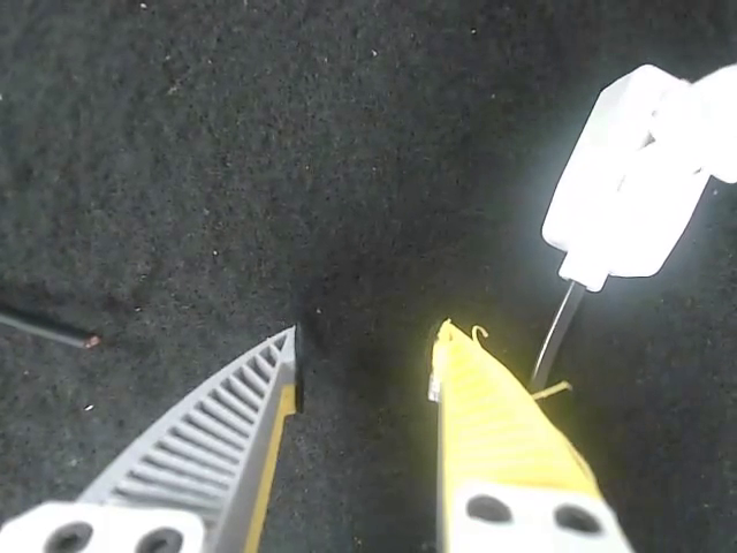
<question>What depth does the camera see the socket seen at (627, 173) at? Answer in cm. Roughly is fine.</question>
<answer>13</answer>
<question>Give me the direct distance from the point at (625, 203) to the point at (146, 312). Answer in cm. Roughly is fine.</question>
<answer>13</answer>
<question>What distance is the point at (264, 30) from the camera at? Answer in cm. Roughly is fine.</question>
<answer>14</answer>
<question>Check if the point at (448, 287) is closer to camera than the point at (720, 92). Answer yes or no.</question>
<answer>no</answer>
